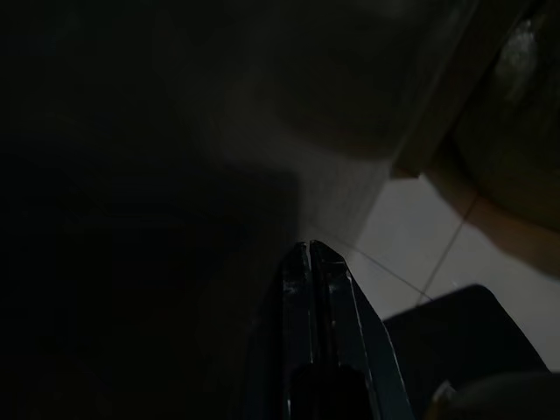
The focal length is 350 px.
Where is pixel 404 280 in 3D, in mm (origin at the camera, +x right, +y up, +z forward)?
(280, -156, 783)

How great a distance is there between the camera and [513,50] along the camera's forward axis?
663 mm

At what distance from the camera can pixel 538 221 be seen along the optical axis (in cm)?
82.5

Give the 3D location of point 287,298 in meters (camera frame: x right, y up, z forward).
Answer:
(0.002, -0.020, 0.081)

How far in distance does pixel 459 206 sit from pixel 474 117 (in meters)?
0.217

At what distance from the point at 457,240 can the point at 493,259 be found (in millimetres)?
91

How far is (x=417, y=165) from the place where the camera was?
2.906ft

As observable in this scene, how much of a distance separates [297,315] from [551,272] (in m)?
0.963

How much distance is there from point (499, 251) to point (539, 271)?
95mm

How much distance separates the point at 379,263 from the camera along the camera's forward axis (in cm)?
80.1

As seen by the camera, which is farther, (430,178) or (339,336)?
(430,178)

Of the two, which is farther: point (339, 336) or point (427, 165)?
point (427, 165)

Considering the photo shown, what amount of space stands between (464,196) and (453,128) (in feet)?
0.585

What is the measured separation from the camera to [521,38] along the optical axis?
64.5cm

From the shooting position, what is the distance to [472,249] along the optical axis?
82.1 centimetres

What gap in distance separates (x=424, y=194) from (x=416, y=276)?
0.731ft

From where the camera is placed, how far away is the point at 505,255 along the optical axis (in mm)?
817

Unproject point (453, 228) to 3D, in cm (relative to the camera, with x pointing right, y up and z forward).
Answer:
(42.2, -4.3, 84.5)

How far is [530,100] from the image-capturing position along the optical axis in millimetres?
667

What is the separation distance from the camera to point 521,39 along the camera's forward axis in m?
0.644

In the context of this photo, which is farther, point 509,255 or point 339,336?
point 509,255
